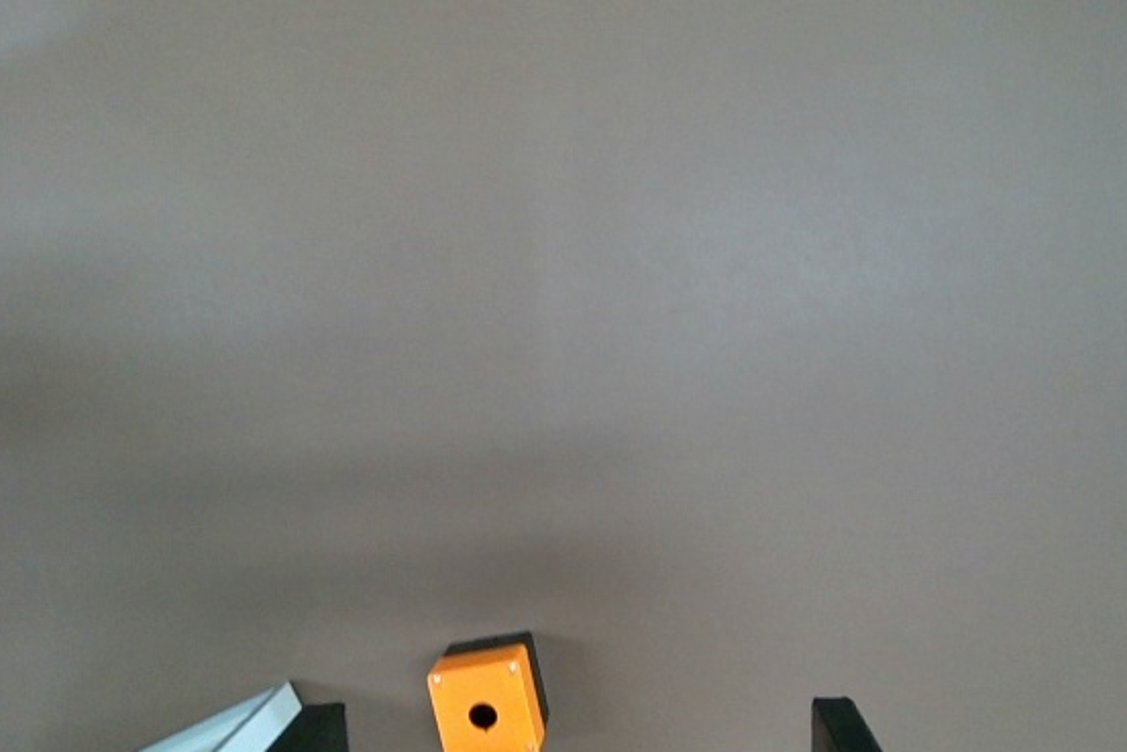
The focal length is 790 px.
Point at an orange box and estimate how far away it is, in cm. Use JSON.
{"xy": [486, 685], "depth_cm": 59.8}
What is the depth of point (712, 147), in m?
0.60
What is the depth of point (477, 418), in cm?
63.1
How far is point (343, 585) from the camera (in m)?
0.65
